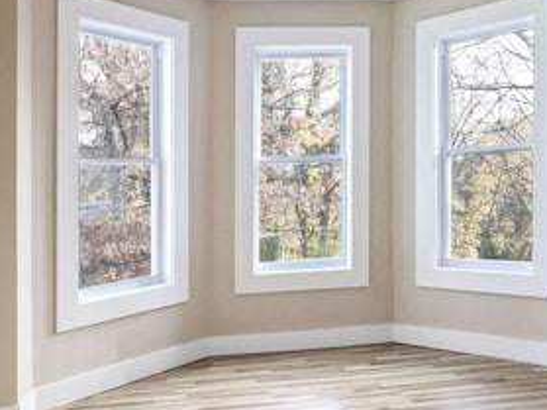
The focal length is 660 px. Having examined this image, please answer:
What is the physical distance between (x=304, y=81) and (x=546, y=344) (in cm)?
236

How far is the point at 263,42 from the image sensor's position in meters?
4.59

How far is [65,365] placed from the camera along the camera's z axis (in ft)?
12.1

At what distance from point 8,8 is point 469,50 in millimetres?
2868

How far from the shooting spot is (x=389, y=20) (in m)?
4.70

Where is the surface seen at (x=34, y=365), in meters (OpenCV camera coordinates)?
(-1.23, 0.82, 3.51)

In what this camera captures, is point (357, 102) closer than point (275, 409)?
No

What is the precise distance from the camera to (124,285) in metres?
4.14

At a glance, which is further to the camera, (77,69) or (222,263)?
(222,263)

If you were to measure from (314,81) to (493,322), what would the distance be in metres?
2.05

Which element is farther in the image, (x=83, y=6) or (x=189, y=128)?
(x=189, y=128)

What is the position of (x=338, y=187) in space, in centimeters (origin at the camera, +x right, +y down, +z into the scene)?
(47, -13, 480)

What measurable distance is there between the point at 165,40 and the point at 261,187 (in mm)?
1213

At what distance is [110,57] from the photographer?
13.1ft

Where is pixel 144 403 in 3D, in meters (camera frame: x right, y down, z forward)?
(-0.70, 1.06, 3.67)

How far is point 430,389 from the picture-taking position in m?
3.74

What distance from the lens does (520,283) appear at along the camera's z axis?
4124mm

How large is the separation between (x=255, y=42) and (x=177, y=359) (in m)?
2.20

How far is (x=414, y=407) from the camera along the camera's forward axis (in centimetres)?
346

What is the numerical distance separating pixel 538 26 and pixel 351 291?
7.13 feet

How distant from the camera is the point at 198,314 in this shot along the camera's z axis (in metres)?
4.59
